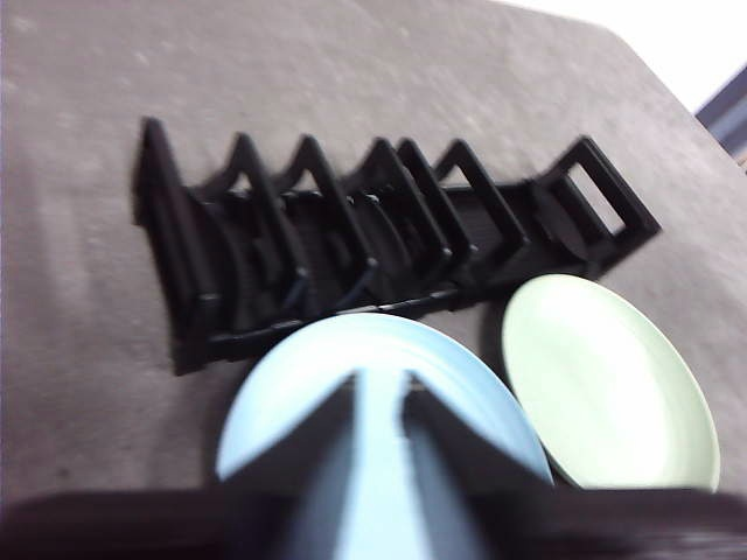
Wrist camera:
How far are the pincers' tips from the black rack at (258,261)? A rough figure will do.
Roughly 229 mm.

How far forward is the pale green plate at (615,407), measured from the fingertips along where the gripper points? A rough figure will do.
Roughly 247 mm.

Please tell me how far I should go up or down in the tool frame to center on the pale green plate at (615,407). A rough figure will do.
Down by 172 mm.

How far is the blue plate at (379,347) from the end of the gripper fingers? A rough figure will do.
Roughly 228 mm.

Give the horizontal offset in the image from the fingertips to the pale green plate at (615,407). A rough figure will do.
Right by 186 mm.

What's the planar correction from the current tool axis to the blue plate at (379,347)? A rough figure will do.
Left by 2 mm; down by 97 mm.

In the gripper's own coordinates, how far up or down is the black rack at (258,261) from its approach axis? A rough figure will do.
Down by 37 mm.

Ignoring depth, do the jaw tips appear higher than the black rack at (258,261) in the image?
No.

